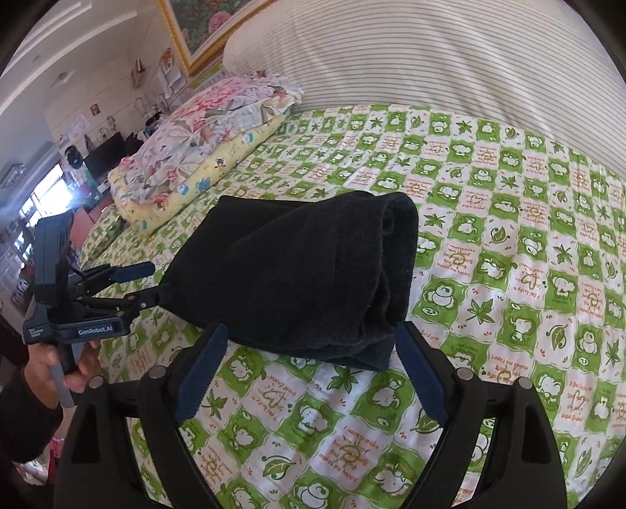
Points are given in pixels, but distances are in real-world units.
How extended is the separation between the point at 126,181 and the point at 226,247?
0.412 metres

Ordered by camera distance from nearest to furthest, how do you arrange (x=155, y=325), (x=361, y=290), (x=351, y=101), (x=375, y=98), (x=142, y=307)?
(x=361, y=290)
(x=142, y=307)
(x=155, y=325)
(x=375, y=98)
(x=351, y=101)

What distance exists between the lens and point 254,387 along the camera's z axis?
0.187 meters

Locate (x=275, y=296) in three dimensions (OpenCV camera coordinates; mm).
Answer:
(-26, 28, 176)

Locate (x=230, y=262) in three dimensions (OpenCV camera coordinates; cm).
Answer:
(-7.3, 0.4, 21.1)

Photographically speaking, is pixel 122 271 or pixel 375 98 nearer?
pixel 122 271

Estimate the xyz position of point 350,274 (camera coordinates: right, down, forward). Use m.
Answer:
(0.025, 0.010, 0.151)

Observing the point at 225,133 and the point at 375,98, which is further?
the point at 225,133

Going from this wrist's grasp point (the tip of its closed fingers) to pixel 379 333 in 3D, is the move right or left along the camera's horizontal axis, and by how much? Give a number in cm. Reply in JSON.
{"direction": "right", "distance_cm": 4.0}

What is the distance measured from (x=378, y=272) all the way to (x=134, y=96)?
3304 millimetres

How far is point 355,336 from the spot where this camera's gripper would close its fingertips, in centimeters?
2.7

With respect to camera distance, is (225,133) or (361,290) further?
(225,133)

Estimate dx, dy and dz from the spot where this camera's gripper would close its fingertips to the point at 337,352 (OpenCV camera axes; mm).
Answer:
(16, 27, 26)

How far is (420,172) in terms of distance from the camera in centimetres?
29.9

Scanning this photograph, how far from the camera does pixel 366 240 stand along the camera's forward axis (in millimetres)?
144

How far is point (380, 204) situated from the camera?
5.50 inches

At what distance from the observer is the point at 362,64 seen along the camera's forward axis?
345 mm

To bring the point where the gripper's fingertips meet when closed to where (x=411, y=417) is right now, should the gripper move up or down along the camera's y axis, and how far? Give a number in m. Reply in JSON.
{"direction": "down", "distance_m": 0.074}

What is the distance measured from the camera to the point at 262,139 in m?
0.536

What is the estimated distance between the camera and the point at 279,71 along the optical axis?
0.472 metres

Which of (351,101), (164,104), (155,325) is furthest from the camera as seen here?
(164,104)

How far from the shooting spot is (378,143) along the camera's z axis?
14.41 inches

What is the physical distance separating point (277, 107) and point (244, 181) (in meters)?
0.198

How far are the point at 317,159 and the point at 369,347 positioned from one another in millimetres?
350

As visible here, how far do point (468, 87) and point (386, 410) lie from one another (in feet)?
1.477

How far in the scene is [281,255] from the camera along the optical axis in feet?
0.597

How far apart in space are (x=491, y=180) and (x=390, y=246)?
8.82 inches
